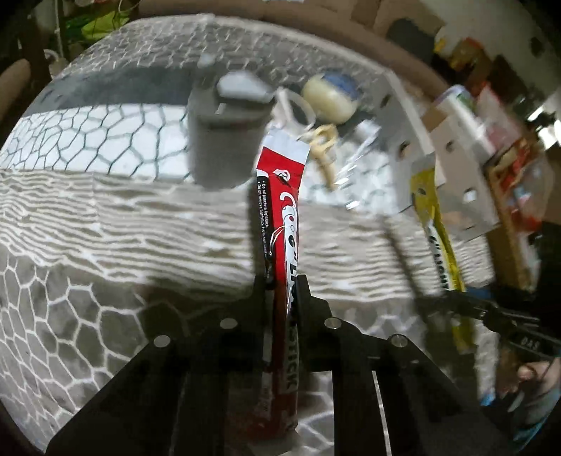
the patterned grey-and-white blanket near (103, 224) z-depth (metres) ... 0.125
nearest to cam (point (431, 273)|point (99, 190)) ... point (99, 190)
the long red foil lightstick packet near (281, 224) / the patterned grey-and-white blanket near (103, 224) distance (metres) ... 0.134
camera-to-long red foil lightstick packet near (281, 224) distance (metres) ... 0.122
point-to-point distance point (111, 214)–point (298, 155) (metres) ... 0.150
